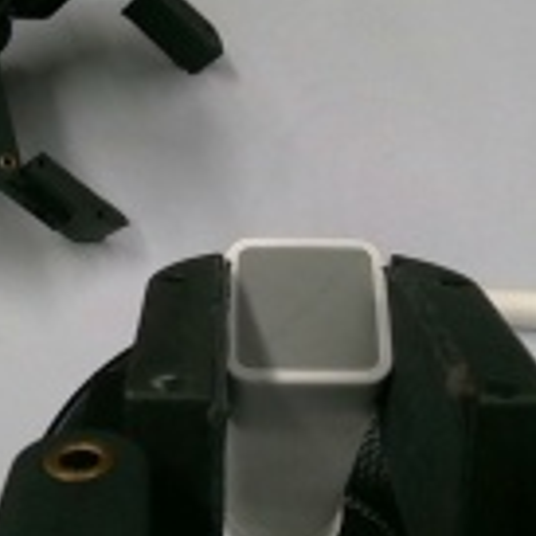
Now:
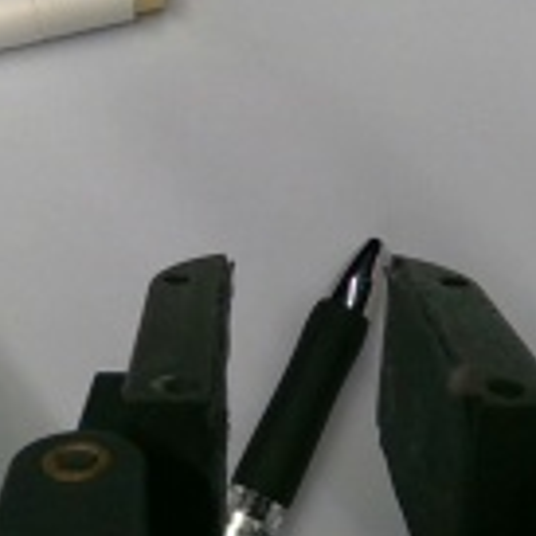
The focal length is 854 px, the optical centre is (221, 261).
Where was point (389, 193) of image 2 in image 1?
out of view
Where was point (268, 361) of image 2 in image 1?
out of view
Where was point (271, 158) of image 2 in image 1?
out of view
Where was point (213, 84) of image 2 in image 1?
out of view
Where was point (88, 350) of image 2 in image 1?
out of view
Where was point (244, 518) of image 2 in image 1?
out of view
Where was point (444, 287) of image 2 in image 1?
on the gripper
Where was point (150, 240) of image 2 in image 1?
out of view
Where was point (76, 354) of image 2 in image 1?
out of view
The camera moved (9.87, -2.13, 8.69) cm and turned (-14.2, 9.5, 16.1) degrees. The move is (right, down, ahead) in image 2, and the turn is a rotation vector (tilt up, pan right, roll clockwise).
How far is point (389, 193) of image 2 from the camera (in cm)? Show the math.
In image 1: out of view, so can't triangulate
Estimated depth ~ 17.8 cm
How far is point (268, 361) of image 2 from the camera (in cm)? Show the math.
In image 1: out of view, so can't triangulate
Estimated depth ~ 16.8 cm
